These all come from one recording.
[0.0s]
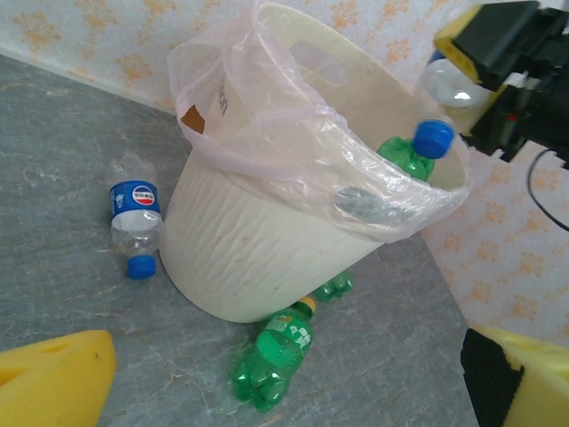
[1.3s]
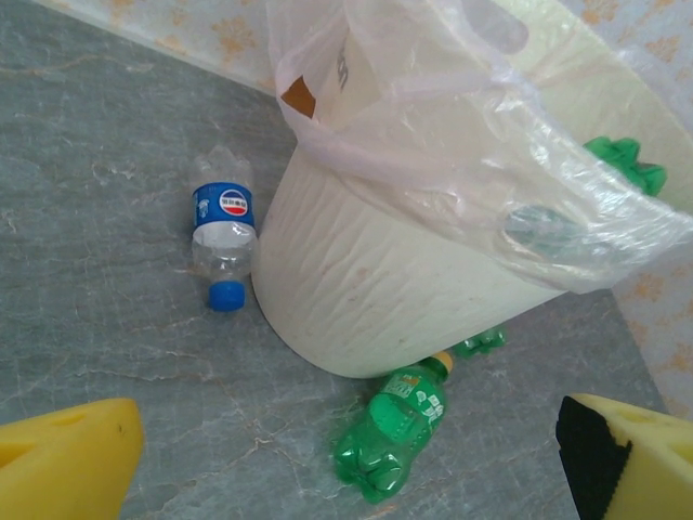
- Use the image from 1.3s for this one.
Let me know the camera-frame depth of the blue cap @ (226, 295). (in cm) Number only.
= 36.6
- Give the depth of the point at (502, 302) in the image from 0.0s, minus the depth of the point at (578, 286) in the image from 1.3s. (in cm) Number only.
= 54.6
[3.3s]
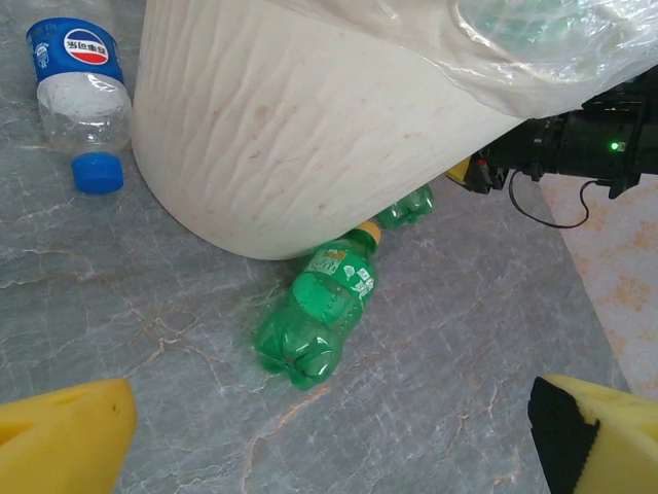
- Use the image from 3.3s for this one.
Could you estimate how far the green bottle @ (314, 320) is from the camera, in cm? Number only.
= 28.2
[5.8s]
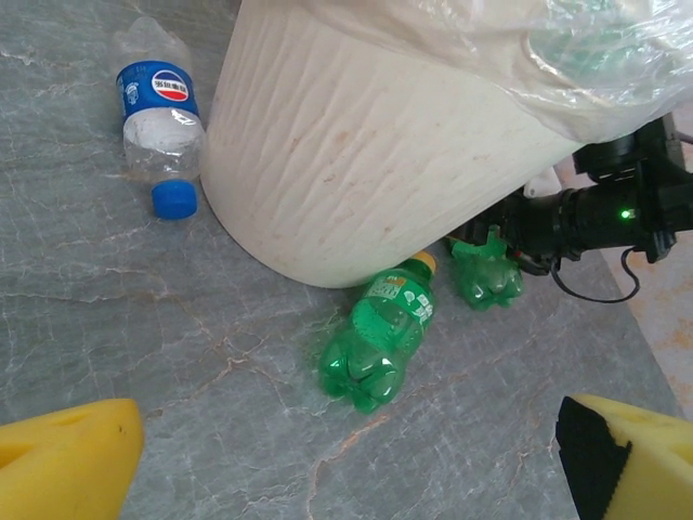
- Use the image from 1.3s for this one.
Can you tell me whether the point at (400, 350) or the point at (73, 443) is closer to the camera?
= point at (73, 443)
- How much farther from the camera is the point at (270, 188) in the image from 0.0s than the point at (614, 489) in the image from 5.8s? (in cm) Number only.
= 20.6
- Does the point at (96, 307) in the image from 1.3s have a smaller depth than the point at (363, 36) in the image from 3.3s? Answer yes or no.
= No
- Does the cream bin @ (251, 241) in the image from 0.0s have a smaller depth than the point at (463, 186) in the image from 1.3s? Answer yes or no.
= No
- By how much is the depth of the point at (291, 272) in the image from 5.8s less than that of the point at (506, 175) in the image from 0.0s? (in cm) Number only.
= 48.8
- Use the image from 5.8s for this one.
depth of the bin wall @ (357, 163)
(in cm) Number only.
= 23.8
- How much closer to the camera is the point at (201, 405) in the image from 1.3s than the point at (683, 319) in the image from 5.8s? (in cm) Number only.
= 32.7
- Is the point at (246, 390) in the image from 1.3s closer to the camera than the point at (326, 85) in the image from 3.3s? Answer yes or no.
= No
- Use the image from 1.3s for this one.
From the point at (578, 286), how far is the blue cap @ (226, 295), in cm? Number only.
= 26.5
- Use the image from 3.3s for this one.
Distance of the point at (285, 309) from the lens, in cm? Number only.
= 29.3
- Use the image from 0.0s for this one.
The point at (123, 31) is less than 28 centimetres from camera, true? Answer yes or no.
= No
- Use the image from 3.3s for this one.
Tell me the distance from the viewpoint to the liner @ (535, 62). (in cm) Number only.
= 14.8
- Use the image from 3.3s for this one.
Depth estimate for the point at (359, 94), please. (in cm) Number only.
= 17.2
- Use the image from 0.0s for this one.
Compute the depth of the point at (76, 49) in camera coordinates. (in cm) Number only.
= 56.8
